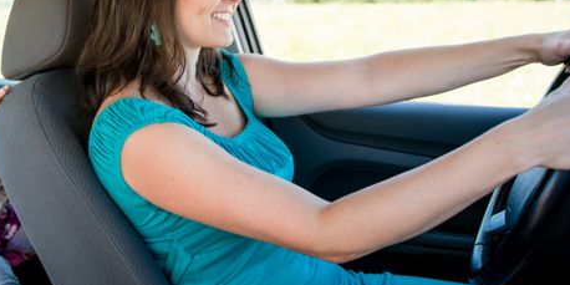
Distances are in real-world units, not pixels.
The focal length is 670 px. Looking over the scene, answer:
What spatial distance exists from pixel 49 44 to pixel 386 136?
1.23 meters

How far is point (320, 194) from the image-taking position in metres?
2.37

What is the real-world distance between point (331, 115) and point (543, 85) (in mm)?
918

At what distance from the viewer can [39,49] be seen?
1.38m

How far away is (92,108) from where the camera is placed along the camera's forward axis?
1.38 m

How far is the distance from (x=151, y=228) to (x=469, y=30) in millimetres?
3279

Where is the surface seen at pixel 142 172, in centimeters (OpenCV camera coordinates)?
(-25, 5, 117)

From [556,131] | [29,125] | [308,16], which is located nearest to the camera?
[556,131]

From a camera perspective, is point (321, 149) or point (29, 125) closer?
point (29, 125)

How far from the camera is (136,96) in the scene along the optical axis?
132 centimetres

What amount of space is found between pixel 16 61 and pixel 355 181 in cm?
126

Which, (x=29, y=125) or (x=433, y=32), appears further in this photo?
(x=433, y=32)

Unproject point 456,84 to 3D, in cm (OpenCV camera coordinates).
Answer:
(41, -14, 170)

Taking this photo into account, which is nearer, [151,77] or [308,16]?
[151,77]

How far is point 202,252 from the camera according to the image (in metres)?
1.29

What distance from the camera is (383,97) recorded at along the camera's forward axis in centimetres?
176

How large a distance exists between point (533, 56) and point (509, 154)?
70 cm

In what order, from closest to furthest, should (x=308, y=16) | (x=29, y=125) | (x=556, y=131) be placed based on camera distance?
(x=556, y=131) → (x=29, y=125) → (x=308, y=16)

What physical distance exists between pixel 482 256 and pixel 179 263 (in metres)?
0.59

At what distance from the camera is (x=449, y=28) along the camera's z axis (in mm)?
4328

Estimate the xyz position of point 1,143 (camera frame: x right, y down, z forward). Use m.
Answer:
(-0.58, 0.00, 1.33)

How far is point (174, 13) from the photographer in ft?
4.69

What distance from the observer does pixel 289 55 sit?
124 inches
